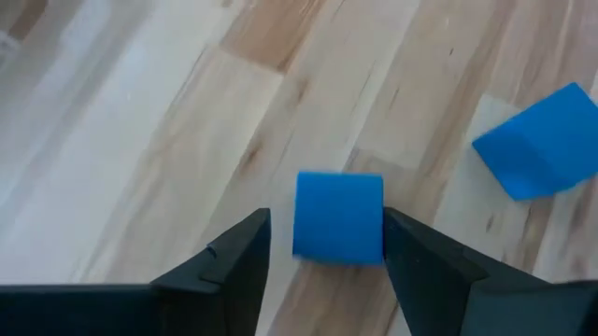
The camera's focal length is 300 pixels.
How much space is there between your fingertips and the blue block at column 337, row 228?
0.008 m.
